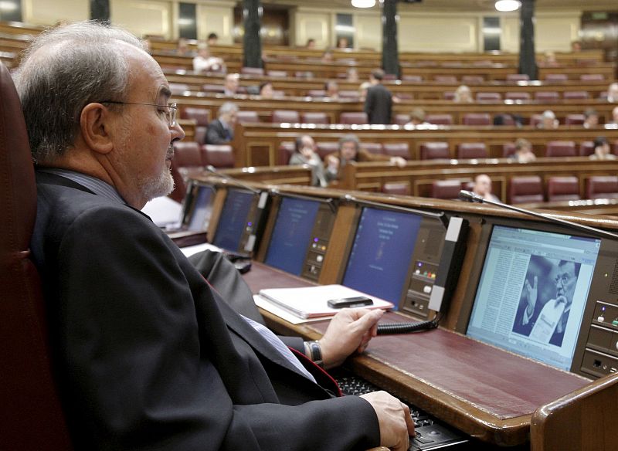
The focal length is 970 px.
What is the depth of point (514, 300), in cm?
182.4
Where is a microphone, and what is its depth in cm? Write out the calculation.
Location: (231, 179)
Opposite edges: (205, 167), (260, 192)
Apparent span = √((260 - 205)² + (192 - 167)²) = 60 px
Real span ≈ 20.7 cm
Depth = focal length × real span / apparent span = 970 × 20.7 / 60 = 334.6 cm
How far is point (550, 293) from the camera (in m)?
1.757
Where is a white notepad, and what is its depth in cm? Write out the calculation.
Location: (315, 299)
Opposite edges: (259, 294), (392, 305)
Apparent span = √((392 - 259)² + (305 - 294)²) = 133 px
Real span ≈ 28.5 cm
Depth = focal length × real span / apparent span = 970 × 28.5 / 133 = 207.9 cm
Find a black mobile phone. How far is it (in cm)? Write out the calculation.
Location: (349, 302)
Opposite edges: (327, 303), (372, 300)
Apparent span = √((372 - 327)² + (303 - 300)²) = 45 px
Real span ≈ 9.4 cm
Depth = focal length × real span / apparent span = 970 × 9.4 / 45 = 202.6 cm
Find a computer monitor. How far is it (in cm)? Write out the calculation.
Location: (534, 290)
Opposite edges: (521, 354), (546, 225)
Apparent span = √((546 - 521)² + (354 - 225)²) = 131 px
Real span ≈ 24.0 cm
Depth = focal length × real span / apparent span = 970 × 24.0 / 131 = 177.7 cm
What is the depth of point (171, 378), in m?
1.359
